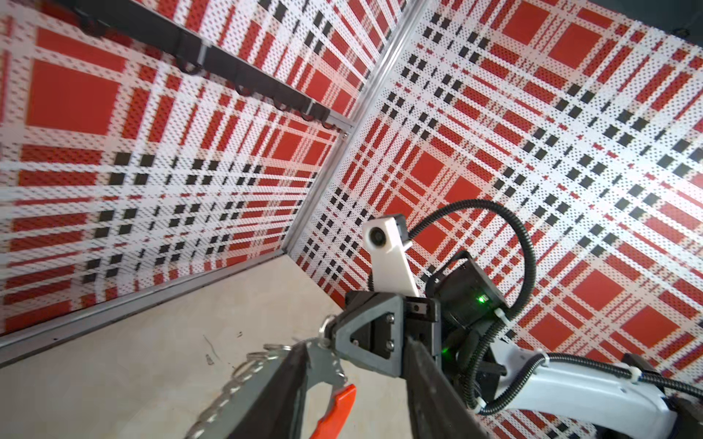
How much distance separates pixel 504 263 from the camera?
2.113ft

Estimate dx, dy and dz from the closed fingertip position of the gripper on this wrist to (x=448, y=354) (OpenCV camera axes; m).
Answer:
(0.111, 0.103, 0.203)

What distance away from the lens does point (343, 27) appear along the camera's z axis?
1.655ft

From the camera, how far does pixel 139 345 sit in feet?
1.389

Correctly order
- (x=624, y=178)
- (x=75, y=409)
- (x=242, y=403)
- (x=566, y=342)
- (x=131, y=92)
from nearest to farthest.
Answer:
(x=242, y=403) → (x=131, y=92) → (x=75, y=409) → (x=624, y=178) → (x=566, y=342)

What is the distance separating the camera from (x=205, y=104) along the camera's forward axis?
39.0 centimetres

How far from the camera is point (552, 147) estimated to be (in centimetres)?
57.7

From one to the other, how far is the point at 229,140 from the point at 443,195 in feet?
1.755

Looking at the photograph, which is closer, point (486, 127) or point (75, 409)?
point (75, 409)

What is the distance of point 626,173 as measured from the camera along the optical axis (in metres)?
0.532

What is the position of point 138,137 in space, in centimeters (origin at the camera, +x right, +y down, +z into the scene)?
(-31.0, -10.5, 35.0)

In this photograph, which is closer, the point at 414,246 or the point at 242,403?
the point at 242,403

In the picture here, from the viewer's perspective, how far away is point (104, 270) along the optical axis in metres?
0.445

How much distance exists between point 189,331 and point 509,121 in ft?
2.728

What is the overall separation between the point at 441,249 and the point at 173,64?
0.672 m

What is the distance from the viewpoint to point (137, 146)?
0.357 m

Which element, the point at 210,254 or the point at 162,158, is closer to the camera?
the point at 162,158

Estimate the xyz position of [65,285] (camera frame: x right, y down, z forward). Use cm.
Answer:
(-48.1, 10.5, 40.7)

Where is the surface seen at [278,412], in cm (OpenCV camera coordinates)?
(-2.1, 4.9, 6.6)

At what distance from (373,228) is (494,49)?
0.609 m

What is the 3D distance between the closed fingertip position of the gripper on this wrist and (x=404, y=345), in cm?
15.9

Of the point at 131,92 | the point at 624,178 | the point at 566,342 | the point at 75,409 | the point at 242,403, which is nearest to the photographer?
the point at 242,403

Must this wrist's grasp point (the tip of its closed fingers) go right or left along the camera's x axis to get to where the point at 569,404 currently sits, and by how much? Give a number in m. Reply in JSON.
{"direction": "right", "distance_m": 0.246}

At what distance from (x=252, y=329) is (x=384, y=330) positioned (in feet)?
1.470

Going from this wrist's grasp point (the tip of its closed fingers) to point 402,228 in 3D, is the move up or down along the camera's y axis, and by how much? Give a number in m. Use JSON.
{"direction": "up", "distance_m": 0.039}

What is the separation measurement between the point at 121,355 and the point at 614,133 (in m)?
1.020

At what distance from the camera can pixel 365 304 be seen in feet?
0.732
